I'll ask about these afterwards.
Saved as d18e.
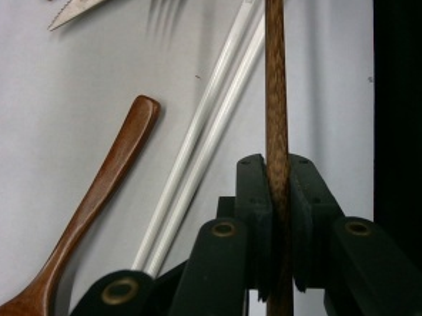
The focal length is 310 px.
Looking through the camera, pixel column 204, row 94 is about 17.7 cm away.
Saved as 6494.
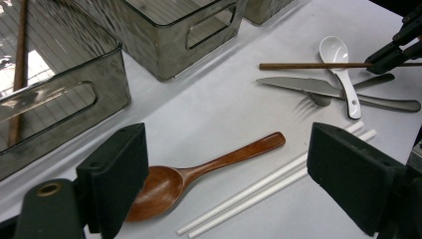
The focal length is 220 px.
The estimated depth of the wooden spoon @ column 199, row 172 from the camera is 19.8 cm.
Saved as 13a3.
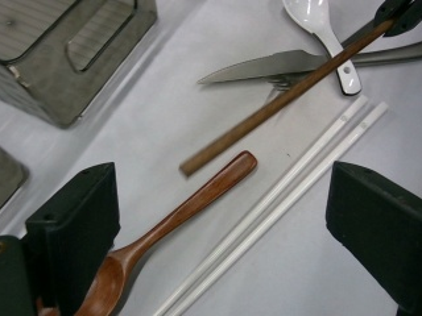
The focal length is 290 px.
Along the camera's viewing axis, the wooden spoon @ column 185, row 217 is 19.4 cm out.
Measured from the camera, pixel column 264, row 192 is 20.9 cm away.
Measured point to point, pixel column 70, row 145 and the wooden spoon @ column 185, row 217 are 11.0 cm apart.
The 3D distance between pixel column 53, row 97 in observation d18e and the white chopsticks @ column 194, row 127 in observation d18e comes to 8.8 cm.
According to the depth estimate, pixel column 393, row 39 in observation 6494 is 28.9 cm from the camera.
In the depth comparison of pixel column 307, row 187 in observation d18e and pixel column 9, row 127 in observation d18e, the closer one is pixel column 307, row 187 in observation d18e.
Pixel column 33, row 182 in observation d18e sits 18.4 cm from the camera.
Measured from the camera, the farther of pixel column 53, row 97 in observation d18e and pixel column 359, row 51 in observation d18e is pixel column 53, row 97 in observation d18e.
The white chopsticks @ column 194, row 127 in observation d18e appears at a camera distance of 17.3 cm.
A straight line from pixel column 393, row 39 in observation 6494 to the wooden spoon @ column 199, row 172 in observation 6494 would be 31.5 cm long.
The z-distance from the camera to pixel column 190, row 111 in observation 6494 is 24.1 cm.
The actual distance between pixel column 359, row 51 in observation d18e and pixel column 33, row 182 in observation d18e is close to 19.7 cm.
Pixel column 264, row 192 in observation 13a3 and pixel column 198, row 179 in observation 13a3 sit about 4.9 cm from each other.
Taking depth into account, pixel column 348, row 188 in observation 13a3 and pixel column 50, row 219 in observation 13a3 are 8.3 cm apart.
